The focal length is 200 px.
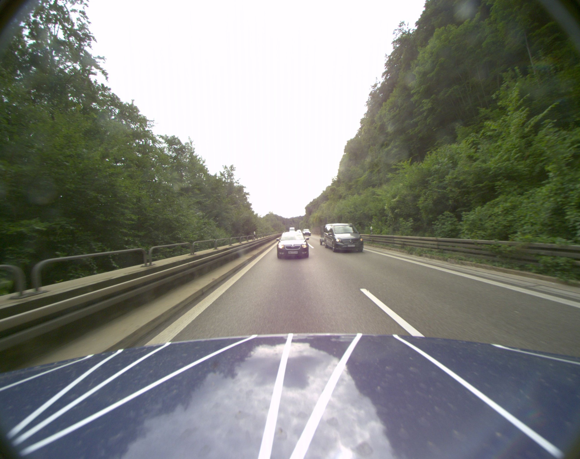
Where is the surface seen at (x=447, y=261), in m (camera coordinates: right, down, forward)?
(6.33, 1.20, 8.25)

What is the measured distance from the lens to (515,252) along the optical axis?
5790 millimetres

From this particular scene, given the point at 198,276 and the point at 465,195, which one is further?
the point at 465,195

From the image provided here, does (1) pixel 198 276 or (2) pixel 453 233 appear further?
(2) pixel 453 233

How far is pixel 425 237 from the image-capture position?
1240cm

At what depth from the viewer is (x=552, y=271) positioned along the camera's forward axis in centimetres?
500

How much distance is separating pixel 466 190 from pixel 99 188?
17.2m

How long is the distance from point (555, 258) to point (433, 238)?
6.66 metres

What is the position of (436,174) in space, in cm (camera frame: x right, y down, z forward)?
(892, -349, 1249)

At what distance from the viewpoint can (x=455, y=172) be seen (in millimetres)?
11619

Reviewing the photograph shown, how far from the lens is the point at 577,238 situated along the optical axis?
5.24m

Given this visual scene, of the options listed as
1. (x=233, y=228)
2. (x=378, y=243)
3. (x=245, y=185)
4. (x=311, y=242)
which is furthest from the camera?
(x=245, y=185)

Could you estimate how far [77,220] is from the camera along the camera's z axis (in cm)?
929

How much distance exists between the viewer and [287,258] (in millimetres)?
10608

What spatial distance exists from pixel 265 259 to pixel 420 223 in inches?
410

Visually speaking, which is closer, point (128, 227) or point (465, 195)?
point (465, 195)

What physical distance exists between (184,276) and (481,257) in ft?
31.5

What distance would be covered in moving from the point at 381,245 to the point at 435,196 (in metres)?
4.82

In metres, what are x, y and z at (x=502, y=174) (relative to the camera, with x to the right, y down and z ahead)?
(8.60, -2.33, 8.31)

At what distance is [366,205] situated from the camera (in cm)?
2457

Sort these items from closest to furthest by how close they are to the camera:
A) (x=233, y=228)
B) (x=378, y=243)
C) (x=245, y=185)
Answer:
(x=378, y=243) → (x=233, y=228) → (x=245, y=185)

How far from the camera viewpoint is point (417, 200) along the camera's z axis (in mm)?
12917

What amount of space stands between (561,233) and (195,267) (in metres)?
10.4
